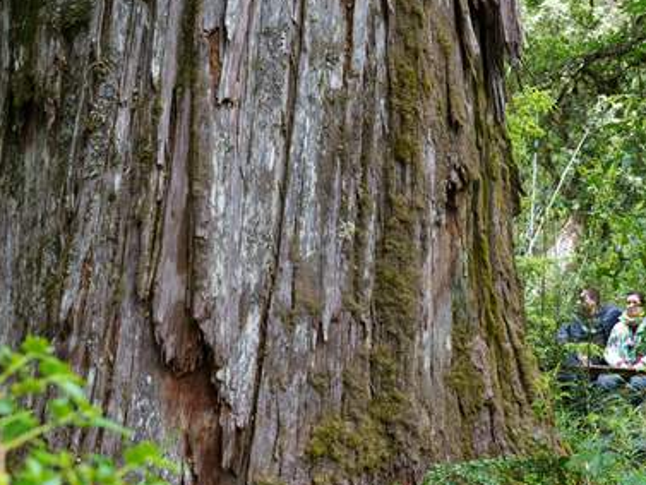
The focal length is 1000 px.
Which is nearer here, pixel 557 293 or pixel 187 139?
pixel 187 139

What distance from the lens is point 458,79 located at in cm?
360

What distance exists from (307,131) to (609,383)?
3.51 meters

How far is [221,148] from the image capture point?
3.05 meters

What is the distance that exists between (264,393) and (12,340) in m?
0.85

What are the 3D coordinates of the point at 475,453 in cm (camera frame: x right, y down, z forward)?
(54, 75, 352)

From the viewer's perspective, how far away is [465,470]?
2.92 metres

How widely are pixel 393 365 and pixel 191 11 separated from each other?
4.26 feet

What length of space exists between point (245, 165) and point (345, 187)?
0.36 metres

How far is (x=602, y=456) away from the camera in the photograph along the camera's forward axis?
8.03 ft

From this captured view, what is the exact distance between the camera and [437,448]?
3374 mm

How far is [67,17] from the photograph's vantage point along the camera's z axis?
10.5 feet

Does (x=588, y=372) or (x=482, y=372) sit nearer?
(x=482, y=372)

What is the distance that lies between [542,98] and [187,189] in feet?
13.1

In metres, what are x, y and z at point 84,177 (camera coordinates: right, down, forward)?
(-0.72, -0.20, 3.10)

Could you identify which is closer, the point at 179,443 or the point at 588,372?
the point at 179,443

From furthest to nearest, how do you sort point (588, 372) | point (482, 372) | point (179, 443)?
point (588, 372)
point (482, 372)
point (179, 443)

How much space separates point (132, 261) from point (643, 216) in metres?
1.51

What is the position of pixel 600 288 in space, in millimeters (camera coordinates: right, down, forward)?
(2313, 386, 8223)

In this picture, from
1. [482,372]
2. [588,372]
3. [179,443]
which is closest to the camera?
[179,443]

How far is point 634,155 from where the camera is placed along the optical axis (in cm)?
279

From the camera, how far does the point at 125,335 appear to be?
300 cm

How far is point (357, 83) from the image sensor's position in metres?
3.28
